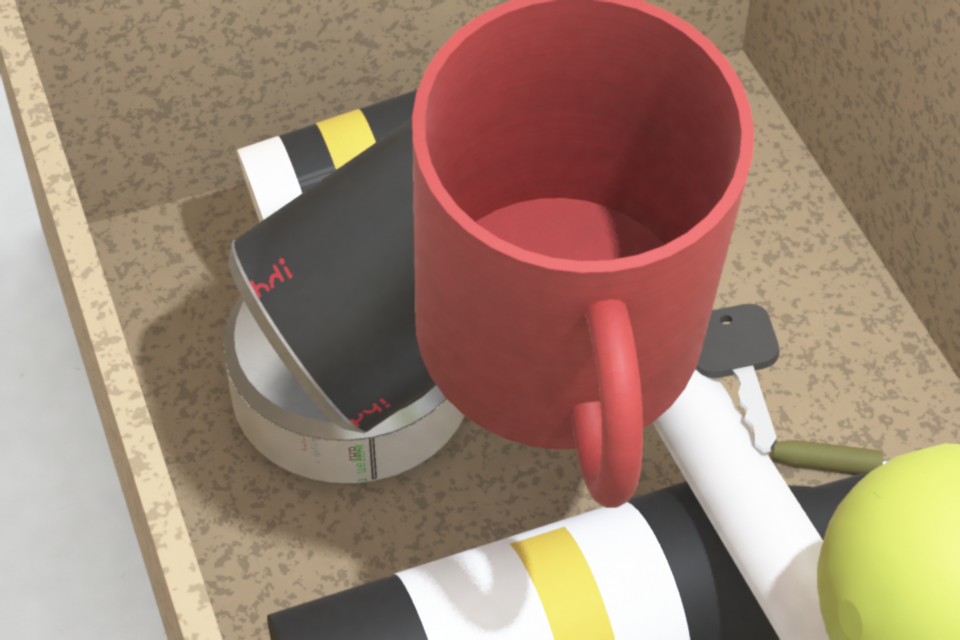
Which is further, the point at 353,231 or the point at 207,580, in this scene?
the point at 207,580

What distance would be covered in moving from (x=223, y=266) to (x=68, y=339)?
0.207ft

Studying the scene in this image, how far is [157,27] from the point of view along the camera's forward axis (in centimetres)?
66.3

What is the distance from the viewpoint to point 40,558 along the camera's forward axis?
636 millimetres

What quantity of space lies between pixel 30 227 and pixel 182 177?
62 millimetres

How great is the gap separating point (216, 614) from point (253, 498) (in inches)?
1.80

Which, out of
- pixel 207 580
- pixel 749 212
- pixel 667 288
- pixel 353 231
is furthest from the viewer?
pixel 749 212

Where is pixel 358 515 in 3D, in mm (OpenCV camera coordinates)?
(-41, 66, 643)

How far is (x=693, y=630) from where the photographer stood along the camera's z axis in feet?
1.848

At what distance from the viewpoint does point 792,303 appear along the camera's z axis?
2.300 feet

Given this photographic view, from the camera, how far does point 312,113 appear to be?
0.722 meters

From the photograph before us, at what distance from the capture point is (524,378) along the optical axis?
48.9cm

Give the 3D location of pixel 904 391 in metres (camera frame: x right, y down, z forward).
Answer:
(0.151, 0.025, 0.676)

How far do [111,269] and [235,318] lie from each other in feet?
0.267

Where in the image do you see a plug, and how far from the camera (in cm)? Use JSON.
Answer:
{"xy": [828, 456], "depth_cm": 64.9}

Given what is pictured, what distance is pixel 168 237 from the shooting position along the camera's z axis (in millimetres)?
720

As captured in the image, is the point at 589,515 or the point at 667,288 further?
the point at 589,515

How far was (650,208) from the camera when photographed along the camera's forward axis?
0.544m
